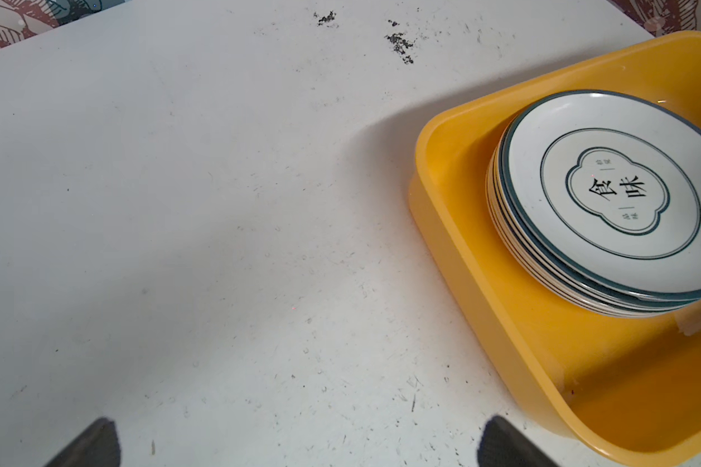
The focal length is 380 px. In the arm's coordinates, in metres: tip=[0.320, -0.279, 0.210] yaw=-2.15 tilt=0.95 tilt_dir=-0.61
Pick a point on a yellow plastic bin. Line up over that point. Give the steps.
Yellow plastic bin: at (651, 387)
Spot straight below the gripper: (283, 433)
Offset right in the image ≈ 0.265 m
Offset up in the image ≈ 0.024 m
Image right, in the arm's axes = (cos(yaw), sin(yaw)) = (cos(-2.15), sin(-2.15)) = (-0.547, -0.837)
Image up, in the arm's axes = (-sin(yaw), cos(yaw)) = (0.837, -0.547)
Move = offset right × image right + offset up × image up = 0.265 × (-0.547, -0.837) + 0.024 × (0.837, -0.547) = (-0.125, -0.235) m
New position = tip + move = (0.320, -0.279) + (-0.125, -0.235) = (0.195, -0.514) m
Distance to move = √((-0.125)² + (-0.235)²) = 0.266 m
Lined up to begin with (within 0.02 m)? 0.266 ≥ 0.02, so no
